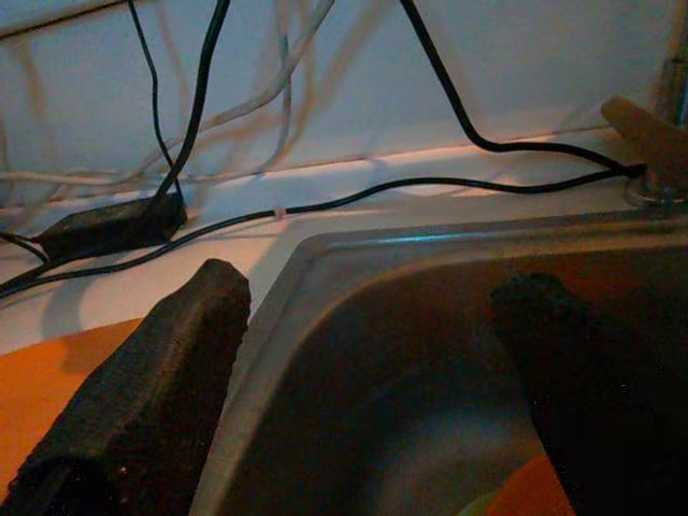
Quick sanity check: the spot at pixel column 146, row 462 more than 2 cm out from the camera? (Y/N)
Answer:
Y
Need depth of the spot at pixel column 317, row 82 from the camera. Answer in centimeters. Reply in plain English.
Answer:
Measured from the camera, the spot at pixel column 317, row 82 is 34.4 cm away.
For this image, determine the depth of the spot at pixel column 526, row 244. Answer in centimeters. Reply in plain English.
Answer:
The camera sees the spot at pixel column 526, row 244 at a depth of 27.5 cm.
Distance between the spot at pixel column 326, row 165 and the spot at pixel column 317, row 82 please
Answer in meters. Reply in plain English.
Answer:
From the spot at pixel column 326, row 165 to the spot at pixel column 317, row 82 it is 0.072 m.
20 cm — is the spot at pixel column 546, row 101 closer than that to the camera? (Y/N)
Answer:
N
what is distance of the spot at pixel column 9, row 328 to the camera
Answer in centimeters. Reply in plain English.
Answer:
From the lens, the spot at pixel column 9, row 328 is about 32.9 cm away.
